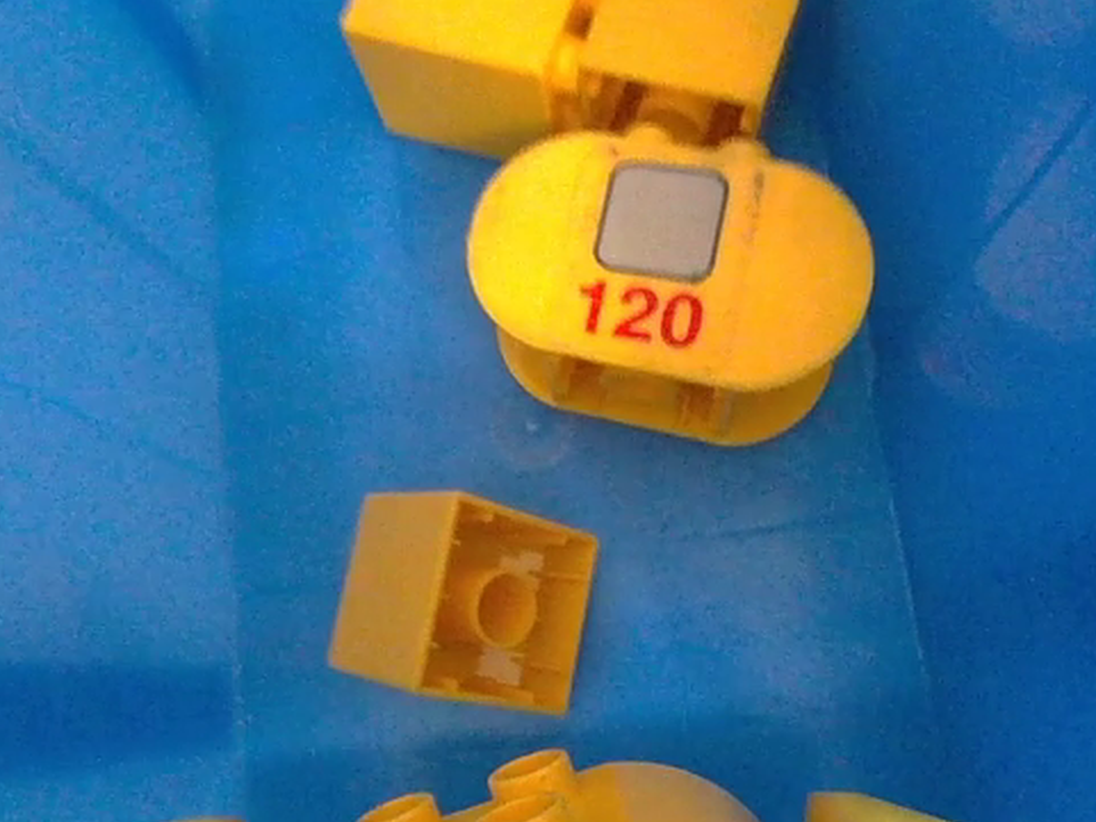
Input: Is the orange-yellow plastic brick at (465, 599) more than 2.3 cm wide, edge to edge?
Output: yes
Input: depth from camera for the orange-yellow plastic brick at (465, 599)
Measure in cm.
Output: 14.4
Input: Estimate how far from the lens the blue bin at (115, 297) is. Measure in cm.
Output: 14.6
